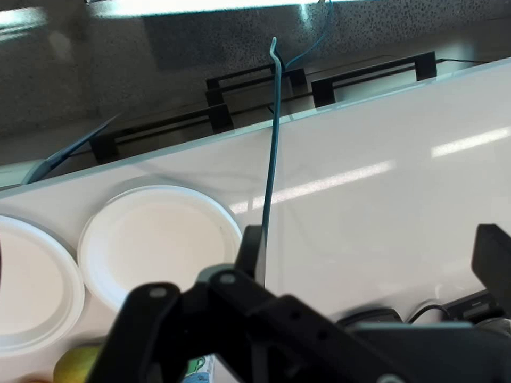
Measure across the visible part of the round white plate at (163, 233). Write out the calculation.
Real span ≈ 22.3 cm
Edges: (78, 263), (231, 217)
Span in pixels = √((231 − 78)² + (263 − 217)²) = 160 px
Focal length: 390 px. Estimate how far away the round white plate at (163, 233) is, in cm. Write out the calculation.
Distance = focal length × real span ÷ span in pixels = 390 × 22.3 ÷ 160 = 54.4 cm
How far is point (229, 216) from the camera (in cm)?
56.1
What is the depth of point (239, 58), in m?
1.417
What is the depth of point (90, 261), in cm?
55.0
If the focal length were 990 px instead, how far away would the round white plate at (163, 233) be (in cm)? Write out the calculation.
Distance = focal length × real span ÷ span in pixels = 990 × 22.3 ÷ 160 = 138.0 cm
